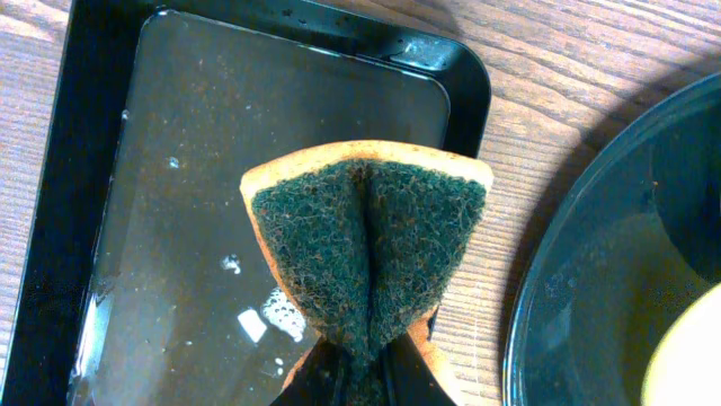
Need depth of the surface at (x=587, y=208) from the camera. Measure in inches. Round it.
9 in.
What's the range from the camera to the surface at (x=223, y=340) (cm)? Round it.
21 cm.
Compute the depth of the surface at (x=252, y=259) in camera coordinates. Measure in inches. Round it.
8 in.
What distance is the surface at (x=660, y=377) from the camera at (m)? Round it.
0.23 m.
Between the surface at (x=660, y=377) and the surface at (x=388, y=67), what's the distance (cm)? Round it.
26 cm.
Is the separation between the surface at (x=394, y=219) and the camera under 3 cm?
No.
